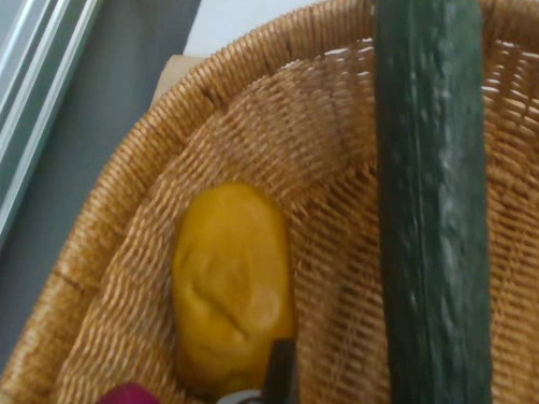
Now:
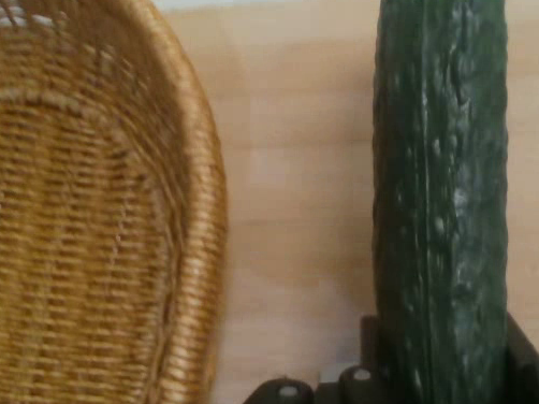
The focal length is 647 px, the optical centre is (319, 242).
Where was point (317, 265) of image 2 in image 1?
out of view
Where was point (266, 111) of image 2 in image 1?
out of view
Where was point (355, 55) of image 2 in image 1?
out of view
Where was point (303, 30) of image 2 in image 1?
out of view
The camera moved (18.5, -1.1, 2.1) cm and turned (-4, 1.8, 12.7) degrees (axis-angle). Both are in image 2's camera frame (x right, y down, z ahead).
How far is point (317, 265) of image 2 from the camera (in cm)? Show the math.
Same point in image 1: out of view, so can't triangulate
Depth by eye: about 24.4 cm
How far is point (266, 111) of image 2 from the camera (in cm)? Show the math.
Same point in image 1: out of view, so can't triangulate
Depth by eye: about 26.3 cm
